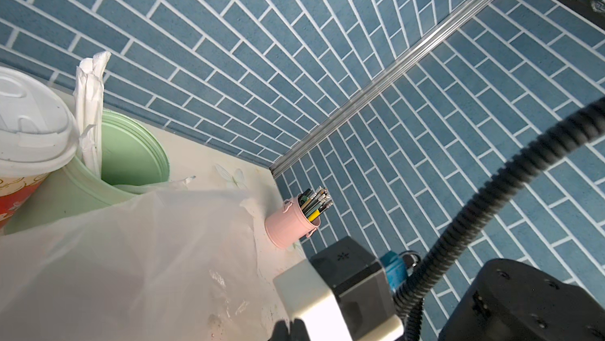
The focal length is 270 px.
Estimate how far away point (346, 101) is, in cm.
86.7
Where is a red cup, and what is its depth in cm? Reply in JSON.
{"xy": [288, 225], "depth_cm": 67.1}
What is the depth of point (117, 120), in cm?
31.7
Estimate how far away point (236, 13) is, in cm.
51.0
